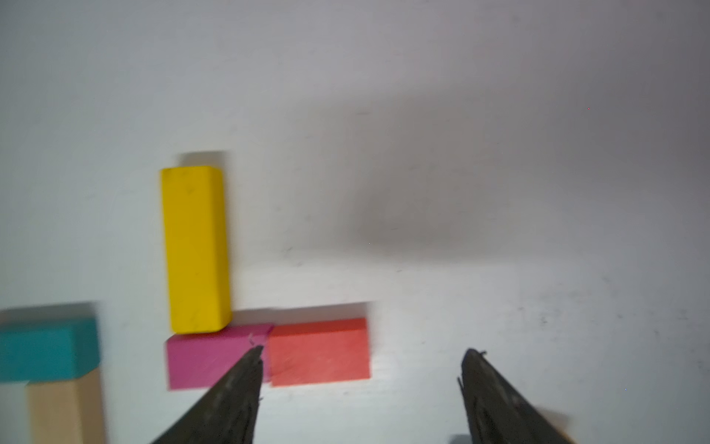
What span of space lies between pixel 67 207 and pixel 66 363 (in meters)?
0.086

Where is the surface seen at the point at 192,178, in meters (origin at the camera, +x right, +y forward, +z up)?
(-0.091, 0.140, 0.022)

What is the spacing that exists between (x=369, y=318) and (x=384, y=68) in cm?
14.5

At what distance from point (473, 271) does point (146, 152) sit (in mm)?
213

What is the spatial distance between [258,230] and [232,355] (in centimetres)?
7.0

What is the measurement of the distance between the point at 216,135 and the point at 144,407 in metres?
0.168

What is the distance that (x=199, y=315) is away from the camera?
5.66 inches

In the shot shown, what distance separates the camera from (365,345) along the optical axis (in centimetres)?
14.6

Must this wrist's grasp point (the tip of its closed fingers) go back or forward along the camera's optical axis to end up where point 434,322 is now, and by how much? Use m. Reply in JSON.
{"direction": "forward", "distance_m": 0.065}

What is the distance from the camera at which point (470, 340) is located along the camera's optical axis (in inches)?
6.28

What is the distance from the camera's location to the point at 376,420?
0.161 m

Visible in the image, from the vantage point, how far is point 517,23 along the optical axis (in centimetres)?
15.2

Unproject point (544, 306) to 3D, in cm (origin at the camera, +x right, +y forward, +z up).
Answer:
(12.2, 15.9, -5.1)

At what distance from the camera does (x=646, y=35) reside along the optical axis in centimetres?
15.4

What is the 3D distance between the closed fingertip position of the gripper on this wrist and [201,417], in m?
0.054

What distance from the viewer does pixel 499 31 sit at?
152 millimetres

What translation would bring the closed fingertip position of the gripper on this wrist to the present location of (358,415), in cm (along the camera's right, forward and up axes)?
(-0.2, 6.7, -6.6)

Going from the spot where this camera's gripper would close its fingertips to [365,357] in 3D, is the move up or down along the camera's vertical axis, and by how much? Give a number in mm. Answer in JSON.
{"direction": "down", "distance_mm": 24}

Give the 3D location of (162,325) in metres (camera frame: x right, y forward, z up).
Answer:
(-0.122, 0.157, -0.061)

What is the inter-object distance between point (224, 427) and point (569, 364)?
0.200m

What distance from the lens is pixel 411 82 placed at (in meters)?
0.153

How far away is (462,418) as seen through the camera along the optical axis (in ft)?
0.530
